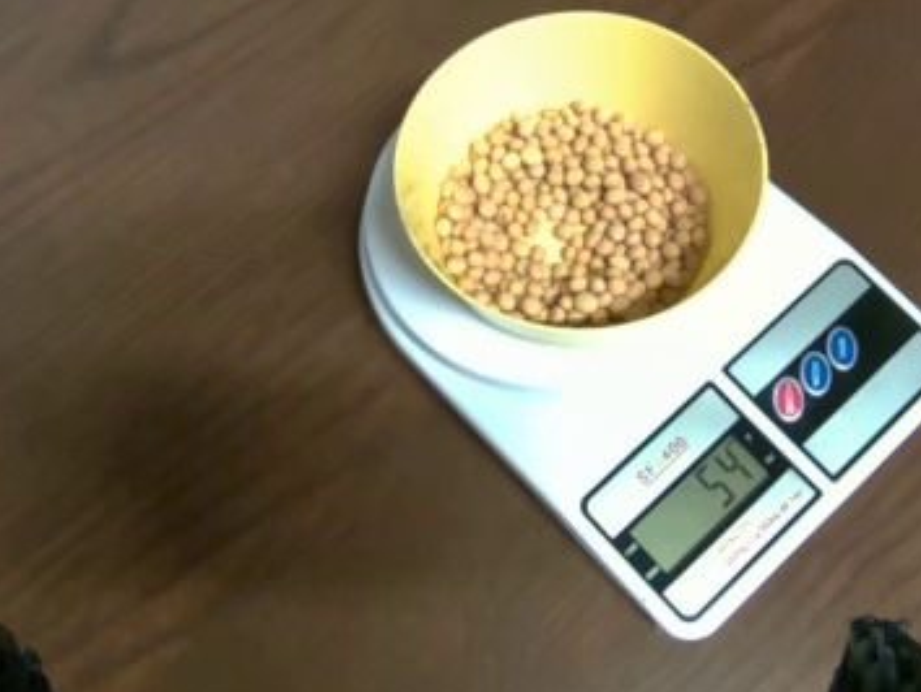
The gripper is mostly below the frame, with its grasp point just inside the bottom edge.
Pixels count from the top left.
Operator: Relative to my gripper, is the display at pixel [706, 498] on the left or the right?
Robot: right
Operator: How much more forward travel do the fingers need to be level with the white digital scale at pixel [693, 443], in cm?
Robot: 19.1 cm
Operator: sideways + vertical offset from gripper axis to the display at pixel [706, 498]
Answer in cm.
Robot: right by 9.3 cm and down by 9.4 cm
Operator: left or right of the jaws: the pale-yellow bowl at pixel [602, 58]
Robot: right
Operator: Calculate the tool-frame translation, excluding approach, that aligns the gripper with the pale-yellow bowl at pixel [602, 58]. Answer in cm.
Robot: right by 5.7 cm and up by 4.4 cm
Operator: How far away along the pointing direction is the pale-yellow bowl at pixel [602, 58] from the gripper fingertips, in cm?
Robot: 25.3 cm
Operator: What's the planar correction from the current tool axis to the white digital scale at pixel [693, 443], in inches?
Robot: right by 3.5 in and down by 3.1 in
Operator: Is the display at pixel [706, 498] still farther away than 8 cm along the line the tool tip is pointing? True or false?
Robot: true
